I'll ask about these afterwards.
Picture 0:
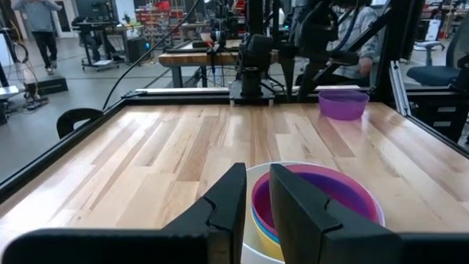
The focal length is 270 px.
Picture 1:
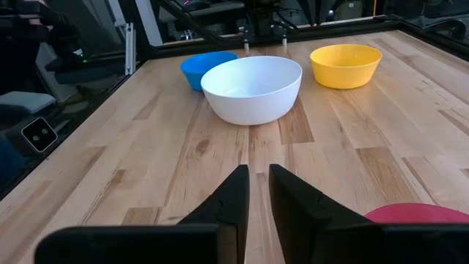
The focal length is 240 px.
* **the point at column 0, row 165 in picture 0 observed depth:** 2.2m.
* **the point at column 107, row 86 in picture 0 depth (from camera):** 3.9m.
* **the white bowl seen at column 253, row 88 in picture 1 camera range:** 0.4m.
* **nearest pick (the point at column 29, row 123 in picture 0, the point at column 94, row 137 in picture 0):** The point at column 94, row 137 in picture 0.
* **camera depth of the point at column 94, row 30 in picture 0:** 4.4m.
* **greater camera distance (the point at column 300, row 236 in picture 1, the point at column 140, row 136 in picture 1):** The point at column 140, row 136 in picture 1.
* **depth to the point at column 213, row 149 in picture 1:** 0.3m.
